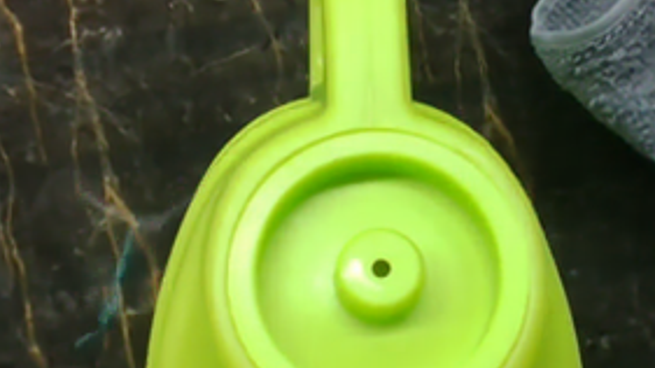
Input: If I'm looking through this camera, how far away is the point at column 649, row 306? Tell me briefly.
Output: 411 millimeters from the camera.
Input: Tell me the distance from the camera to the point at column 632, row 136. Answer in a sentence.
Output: The point at column 632, row 136 sits about 362 millimeters away.
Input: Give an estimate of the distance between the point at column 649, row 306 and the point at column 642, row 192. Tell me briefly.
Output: Looks like 45 millimeters.
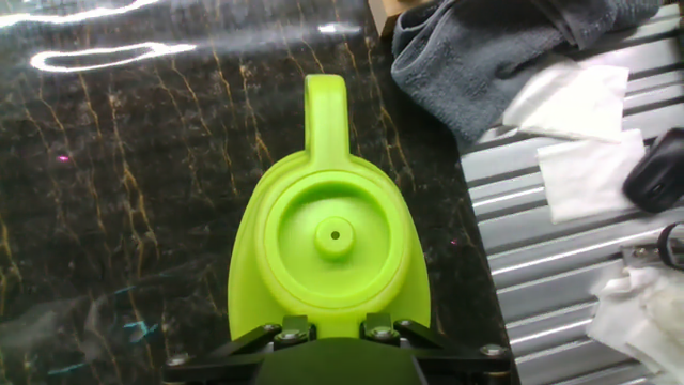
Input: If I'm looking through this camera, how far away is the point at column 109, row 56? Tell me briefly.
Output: 540 millimeters from the camera.
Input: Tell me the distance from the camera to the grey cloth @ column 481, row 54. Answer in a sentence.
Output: The grey cloth @ column 481, row 54 sits about 524 millimeters away.
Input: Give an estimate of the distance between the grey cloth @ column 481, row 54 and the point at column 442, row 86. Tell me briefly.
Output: Looks like 57 millimeters.
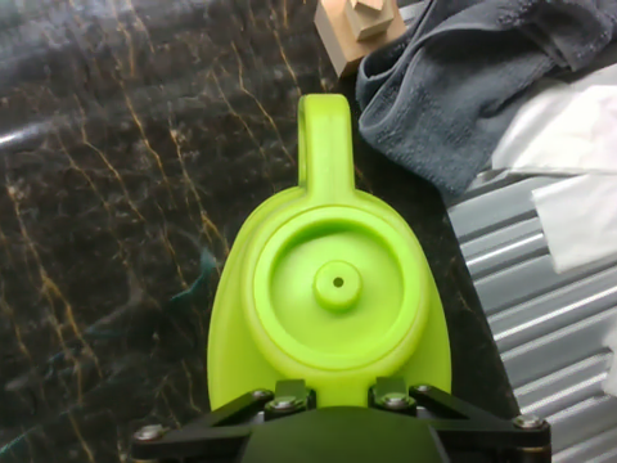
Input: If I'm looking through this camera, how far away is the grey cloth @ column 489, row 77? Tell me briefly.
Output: 520 millimeters from the camera.
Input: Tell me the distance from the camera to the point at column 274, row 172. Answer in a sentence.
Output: The point at column 274, row 172 sits about 548 millimeters away.
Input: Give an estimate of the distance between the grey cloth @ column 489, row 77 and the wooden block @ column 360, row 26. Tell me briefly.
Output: Looks like 135 millimeters.
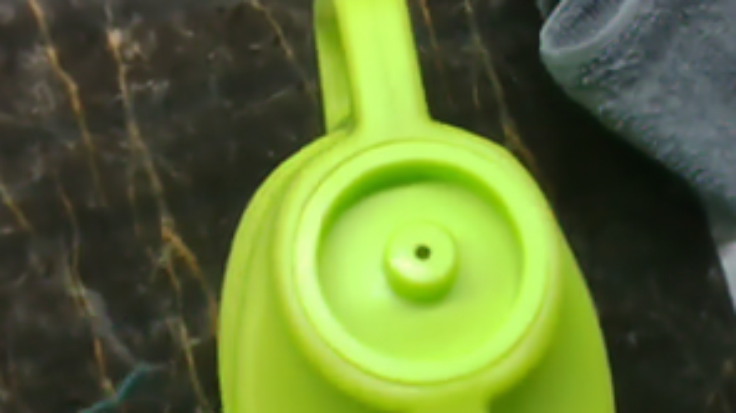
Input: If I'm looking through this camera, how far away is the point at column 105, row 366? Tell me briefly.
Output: 454 millimeters from the camera.
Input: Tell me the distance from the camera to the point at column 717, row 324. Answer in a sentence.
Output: The point at column 717, row 324 sits about 479 millimeters away.
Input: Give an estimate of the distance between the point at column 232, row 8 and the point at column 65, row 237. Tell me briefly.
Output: Looks like 113 millimeters.
